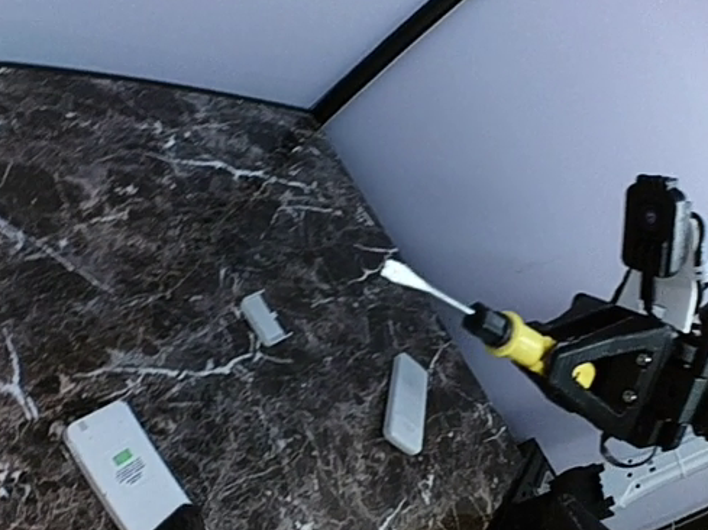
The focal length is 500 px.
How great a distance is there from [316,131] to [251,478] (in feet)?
2.049

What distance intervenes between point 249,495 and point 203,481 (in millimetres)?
44

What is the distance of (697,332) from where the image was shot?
10.18 inches

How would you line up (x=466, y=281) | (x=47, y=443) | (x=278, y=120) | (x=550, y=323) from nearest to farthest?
1. (x=550, y=323)
2. (x=47, y=443)
3. (x=278, y=120)
4. (x=466, y=281)

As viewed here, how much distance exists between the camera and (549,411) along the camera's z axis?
0.793 meters

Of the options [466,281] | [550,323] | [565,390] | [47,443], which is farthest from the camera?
[466,281]

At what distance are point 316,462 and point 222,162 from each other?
14.75 inches

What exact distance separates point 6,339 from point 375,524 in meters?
0.373

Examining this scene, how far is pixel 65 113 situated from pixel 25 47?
0.106m

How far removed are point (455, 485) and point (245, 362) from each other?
31.7cm

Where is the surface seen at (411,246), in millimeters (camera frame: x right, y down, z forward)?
(104, -33, 890)

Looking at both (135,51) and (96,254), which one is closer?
(96,254)

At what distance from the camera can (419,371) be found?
62.7cm

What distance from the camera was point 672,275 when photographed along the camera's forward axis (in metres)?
0.236

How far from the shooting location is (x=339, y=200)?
76.9cm

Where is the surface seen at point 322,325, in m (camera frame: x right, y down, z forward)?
(-0.037, 0.069, 0.571)

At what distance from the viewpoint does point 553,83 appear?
0.724 m

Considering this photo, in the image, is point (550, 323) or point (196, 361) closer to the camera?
point (550, 323)

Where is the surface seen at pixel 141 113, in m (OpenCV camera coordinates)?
(-0.253, -0.179, 0.535)

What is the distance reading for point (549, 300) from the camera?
0.769 meters

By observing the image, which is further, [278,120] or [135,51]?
[278,120]

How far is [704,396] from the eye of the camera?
0.938ft

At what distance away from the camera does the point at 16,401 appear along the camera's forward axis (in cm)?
27.7
